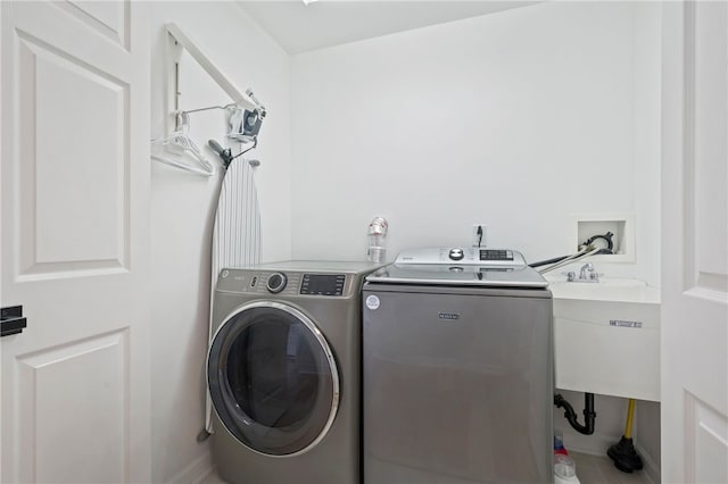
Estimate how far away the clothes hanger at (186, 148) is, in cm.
138.6
